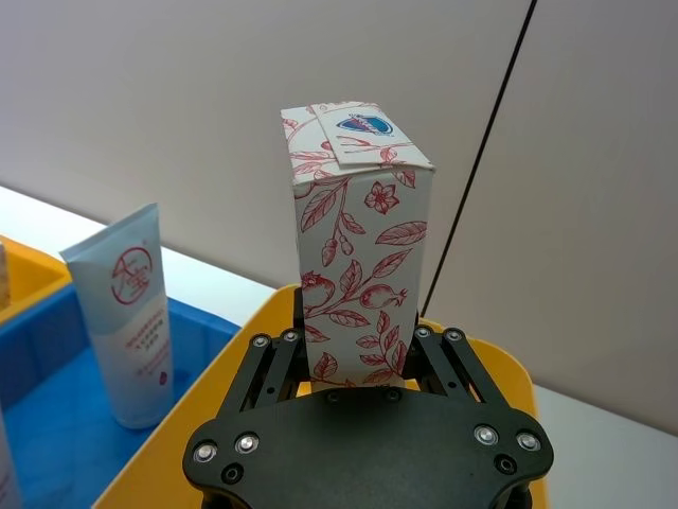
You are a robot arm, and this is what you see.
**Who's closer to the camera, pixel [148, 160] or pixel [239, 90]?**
Pixel [239, 90]

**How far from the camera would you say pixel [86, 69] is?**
45.3 centimeters

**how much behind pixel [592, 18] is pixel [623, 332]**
10.8 centimeters

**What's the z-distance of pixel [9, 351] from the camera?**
30.0 centimeters

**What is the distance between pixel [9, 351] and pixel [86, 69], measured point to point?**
31.6 centimeters

